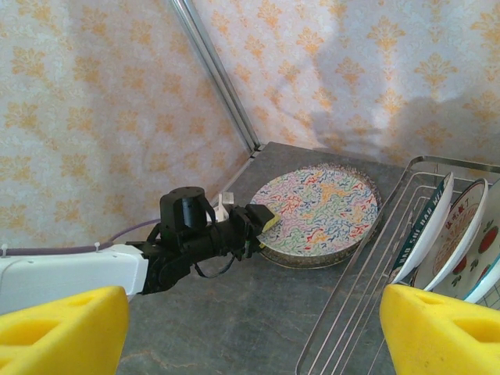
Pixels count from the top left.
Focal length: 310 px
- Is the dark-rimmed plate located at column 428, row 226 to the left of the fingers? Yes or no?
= No.
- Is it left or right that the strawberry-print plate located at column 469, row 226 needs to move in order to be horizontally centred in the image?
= left
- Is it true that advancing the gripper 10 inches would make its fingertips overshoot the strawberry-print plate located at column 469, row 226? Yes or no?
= Yes.
